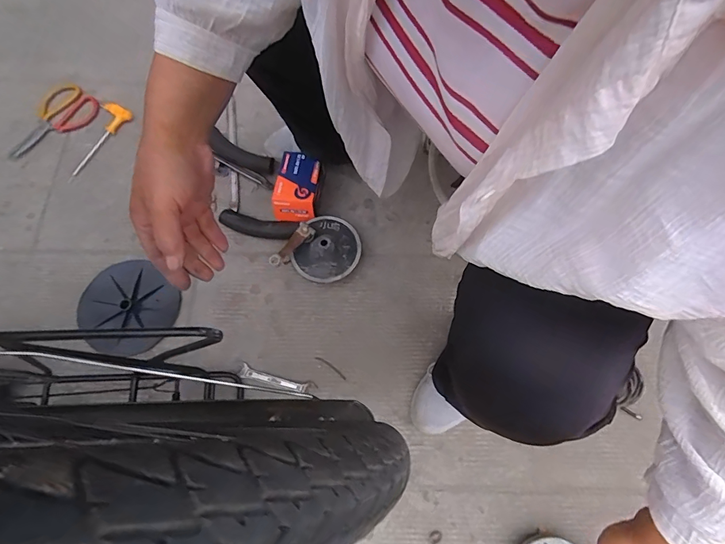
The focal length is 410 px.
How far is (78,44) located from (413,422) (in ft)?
3.688

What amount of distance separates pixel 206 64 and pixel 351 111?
13.8cm

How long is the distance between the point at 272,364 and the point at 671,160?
657 millimetres

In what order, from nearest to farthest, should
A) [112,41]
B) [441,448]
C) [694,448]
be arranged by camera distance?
[694,448]
[441,448]
[112,41]

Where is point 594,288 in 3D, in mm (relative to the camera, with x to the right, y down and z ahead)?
(125, 9, 216)

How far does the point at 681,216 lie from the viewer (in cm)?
17.8

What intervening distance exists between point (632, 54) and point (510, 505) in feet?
2.264

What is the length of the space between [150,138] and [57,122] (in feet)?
2.547

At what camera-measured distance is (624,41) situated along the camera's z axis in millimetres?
139

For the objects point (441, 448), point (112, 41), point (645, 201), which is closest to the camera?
point (645, 201)

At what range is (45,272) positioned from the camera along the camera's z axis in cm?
77.5

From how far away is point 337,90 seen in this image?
38.1 centimetres

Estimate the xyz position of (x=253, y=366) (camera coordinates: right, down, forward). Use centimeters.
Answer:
(-18.9, 16.4, 71.9)

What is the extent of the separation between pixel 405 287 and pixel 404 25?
0.535m

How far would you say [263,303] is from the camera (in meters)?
0.763

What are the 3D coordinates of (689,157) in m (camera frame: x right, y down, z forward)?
(0.137, -0.048, 0.166)

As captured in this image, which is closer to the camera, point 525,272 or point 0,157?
point 525,272

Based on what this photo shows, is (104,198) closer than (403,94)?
No

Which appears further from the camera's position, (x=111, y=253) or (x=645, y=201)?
(x=111, y=253)

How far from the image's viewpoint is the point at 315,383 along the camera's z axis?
2.311ft

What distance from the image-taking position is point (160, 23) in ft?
1.109

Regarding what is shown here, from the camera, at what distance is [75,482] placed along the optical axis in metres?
0.073

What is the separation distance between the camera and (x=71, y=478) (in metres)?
0.073
